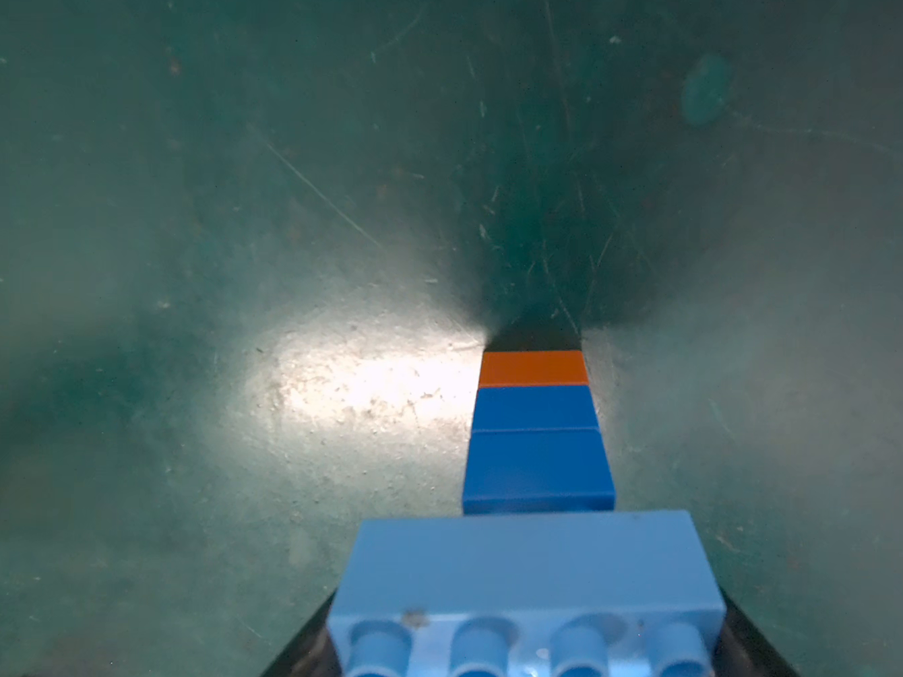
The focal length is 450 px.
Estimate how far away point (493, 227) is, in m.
0.13
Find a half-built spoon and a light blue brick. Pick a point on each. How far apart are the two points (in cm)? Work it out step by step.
Half-built spoon: pixel (536, 470), depth ≈ 10.0 cm
Light blue brick: pixel (527, 563), depth ≈ 7.6 cm
Difference in the image plane ≈ 0.9 cm
Depth difference = 10.0 - 7.6 = 2.4 cm
Total distance = √(difference in the image plane² + depth difference²) = √(0.9² + 2.4²) = 2.6 cm
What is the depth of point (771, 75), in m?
0.12
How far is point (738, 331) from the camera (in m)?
0.14
